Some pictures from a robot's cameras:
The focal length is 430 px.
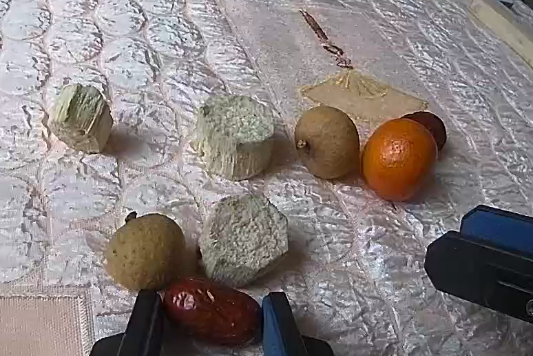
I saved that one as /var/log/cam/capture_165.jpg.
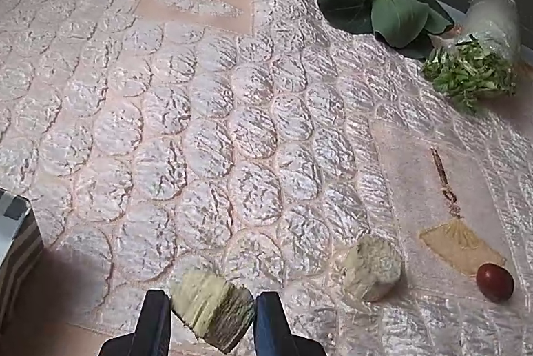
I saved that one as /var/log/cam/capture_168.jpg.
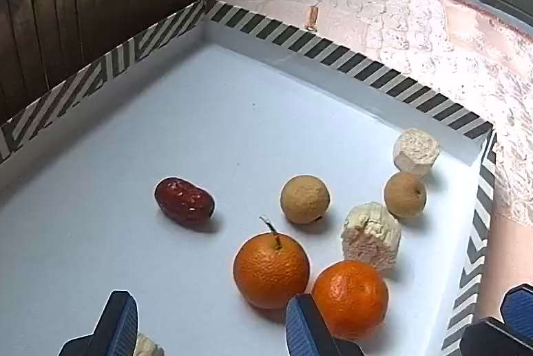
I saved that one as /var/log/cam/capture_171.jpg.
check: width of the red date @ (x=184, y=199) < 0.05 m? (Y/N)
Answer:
Y
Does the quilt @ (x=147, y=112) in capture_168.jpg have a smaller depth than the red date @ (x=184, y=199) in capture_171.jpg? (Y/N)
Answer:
N
